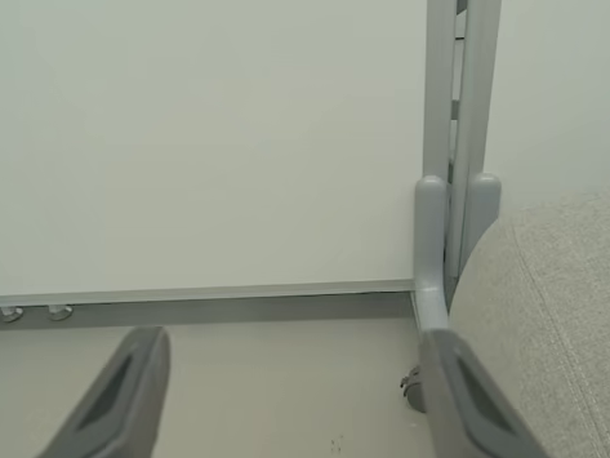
distance from camera to the surface at [556, 396]?
Options: 369 millimetres | 220 millimetres | 619 millimetres

369 millimetres

distance from camera to the surface at [444, 262]?
Options: 1823 millimetres | 896 millimetres

896 millimetres

distance from camera to the surface at [56, 58]?
Options: 1181 millimetres | 1768 millimetres | 2648 millimetres | 788 millimetres

788 millimetres

distance from camera to the surface at [568, 161]?
Options: 467 millimetres | 263 millimetres | 829 millimetres

829 millimetres

distance from camera to the surface at [14, 93]?
Options: 373 millimetres | 810 millimetres

810 millimetres

distance from camera to the surface at [481, 320]?
Options: 496 millimetres | 1033 millimetres | 238 millimetres

496 millimetres

